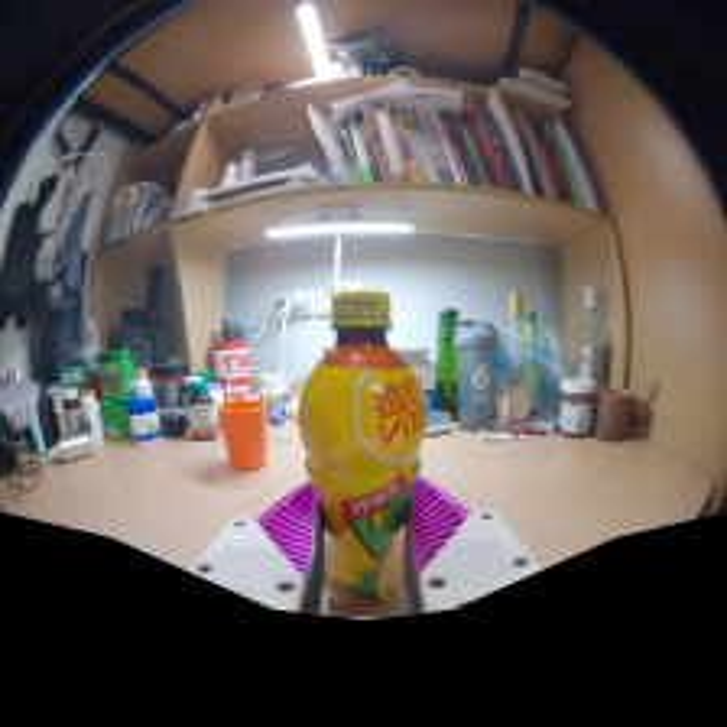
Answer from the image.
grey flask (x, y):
(x=481, y=371)
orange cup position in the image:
(x=245, y=433)
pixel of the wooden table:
(x=553, y=478)
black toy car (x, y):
Not found
